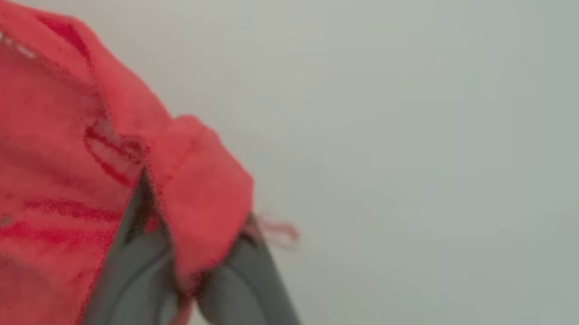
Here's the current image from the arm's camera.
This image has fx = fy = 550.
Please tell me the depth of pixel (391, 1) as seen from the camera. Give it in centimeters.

Close to 24.2 centimeters.

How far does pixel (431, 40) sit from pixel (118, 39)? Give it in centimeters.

Somewhere around 14.1 centimeters.

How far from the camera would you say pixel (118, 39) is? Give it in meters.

Looks like 0.248 meters.

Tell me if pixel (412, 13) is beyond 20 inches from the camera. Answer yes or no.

no

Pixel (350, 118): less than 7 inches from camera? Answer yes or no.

no

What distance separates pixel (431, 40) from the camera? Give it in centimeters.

Around 25.0 centimeters.

